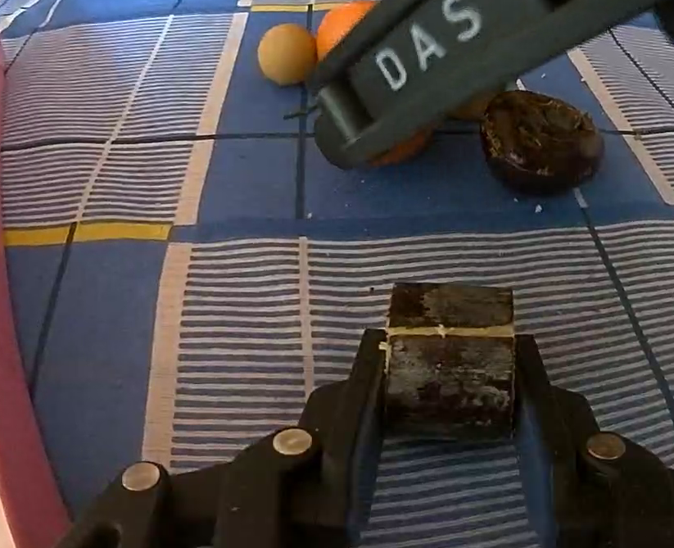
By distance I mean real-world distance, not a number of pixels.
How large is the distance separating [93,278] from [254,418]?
68 mm

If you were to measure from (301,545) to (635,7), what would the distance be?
84mm

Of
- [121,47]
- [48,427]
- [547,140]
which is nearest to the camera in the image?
[48,427]

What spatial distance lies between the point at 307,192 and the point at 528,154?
73 mm

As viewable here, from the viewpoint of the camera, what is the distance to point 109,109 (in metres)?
0.196

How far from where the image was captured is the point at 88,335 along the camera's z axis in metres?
0.132

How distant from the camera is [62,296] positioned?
13.9 centimetres

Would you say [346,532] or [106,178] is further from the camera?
[106,178]

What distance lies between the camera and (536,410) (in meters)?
0.084

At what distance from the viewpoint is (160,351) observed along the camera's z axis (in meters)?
0.129

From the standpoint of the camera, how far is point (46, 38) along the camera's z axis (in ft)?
0.775

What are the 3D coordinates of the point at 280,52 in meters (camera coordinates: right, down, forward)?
(-0.026, -0.087, 0.187)

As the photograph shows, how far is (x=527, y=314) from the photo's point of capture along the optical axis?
0.134 metres

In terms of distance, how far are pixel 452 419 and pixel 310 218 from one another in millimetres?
81

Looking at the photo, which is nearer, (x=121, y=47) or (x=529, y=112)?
(x=529, y=112)

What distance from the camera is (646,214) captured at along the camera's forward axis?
0.504 feet

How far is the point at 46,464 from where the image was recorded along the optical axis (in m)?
0.107

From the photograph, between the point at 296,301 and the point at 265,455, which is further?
the point at 296,301

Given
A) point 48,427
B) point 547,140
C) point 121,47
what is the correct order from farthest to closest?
point 121,47 > point 547,140 > point 48,427

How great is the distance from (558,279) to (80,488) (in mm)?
145

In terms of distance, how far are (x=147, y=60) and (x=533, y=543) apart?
24.4cm

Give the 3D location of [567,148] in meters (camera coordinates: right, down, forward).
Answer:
(0.074, -0.040, 0.148)

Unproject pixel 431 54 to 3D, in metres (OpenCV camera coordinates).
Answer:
(0.012, -0.029, 0.060)
